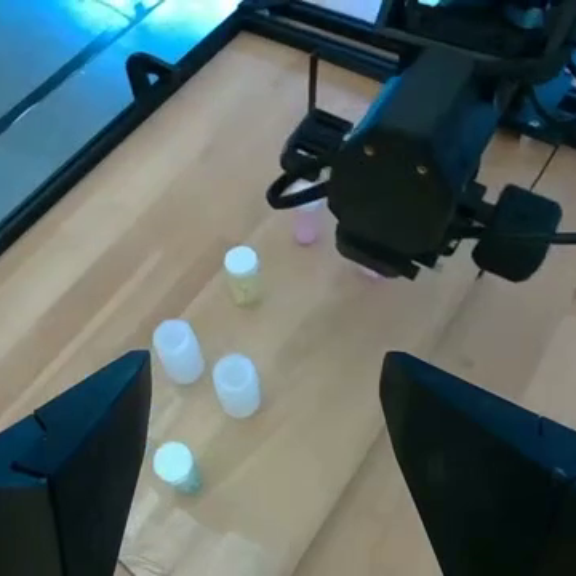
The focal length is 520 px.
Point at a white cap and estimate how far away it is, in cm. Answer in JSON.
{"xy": [236, 376], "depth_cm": 37.6}
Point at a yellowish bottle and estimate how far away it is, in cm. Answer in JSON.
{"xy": [242, 258], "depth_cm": 42.6}
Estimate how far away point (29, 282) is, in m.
0.565
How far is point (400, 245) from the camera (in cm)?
26.0
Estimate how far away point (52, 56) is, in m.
2.153
